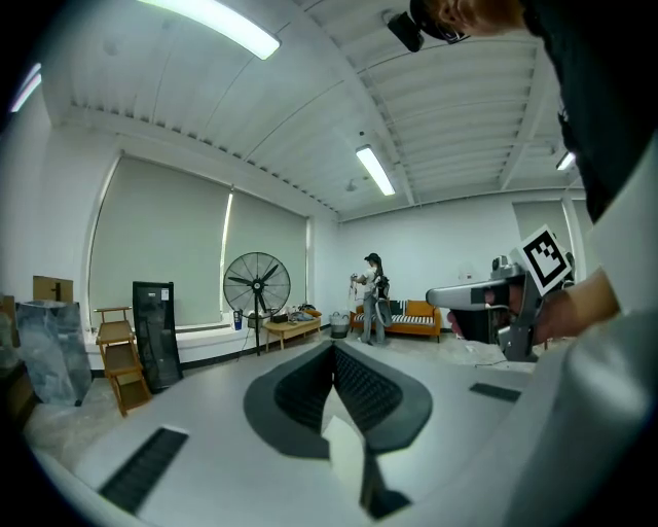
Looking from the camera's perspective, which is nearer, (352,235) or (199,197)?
(199,197)

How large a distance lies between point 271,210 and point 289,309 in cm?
189.7

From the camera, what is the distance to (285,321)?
2.341m

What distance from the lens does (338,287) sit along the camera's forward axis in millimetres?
3990

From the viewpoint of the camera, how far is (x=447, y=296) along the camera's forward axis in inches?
7.17

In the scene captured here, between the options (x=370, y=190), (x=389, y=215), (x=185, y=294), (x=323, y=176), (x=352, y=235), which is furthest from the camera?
(x=352, y=235)

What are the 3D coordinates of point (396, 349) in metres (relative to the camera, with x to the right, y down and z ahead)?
(1.061, 1.324, 2.172)

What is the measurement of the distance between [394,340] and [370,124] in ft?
10.907

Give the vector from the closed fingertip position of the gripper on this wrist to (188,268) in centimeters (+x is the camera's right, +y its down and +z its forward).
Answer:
(-184.5, -2.4, 151.2)

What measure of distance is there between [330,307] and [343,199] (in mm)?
2555

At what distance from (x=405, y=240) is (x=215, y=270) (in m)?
3.603

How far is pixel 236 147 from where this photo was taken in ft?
5.593

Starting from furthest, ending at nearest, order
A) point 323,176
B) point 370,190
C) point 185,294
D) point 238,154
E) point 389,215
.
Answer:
point 389,215 > point 370,190 > point 323,176 > point 238,154 > point 185,294

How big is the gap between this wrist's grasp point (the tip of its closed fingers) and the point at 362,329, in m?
3.461

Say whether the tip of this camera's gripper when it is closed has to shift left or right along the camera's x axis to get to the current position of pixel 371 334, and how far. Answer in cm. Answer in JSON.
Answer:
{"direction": "right", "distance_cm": 83.0}

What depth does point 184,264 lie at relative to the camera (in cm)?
158.1

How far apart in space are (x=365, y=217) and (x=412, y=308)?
95.86 inches

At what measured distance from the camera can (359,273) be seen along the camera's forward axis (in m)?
3.750

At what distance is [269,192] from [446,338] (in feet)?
13.661

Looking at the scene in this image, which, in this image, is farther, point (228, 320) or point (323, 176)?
point (323, 176)

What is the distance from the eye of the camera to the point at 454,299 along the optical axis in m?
0.173

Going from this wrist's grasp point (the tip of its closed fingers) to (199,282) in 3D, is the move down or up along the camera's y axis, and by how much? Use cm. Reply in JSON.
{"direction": "down", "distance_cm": 17.2}

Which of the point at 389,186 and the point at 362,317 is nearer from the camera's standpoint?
the point at 389,186

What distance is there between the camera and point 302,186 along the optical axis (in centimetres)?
286.8

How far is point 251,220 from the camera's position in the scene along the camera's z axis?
242.8cm

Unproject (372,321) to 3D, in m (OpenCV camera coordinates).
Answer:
(0.806, 1.036, 2.729)

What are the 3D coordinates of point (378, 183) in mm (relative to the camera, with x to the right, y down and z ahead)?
(755, -1250, 2140)
